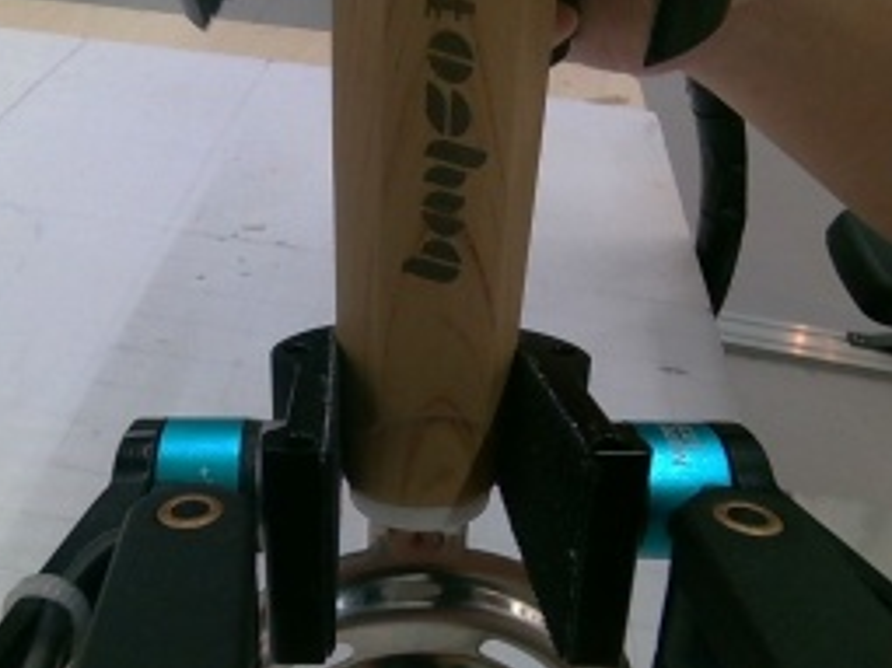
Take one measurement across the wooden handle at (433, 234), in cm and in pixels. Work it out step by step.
Actual size: about 2.0 cm
Edge pixels: (337, 234), (526, 234)
Size in pixels = 526 - 337 = 189 px
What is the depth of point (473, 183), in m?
0.077
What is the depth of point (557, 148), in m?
0.435
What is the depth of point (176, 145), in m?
0.411
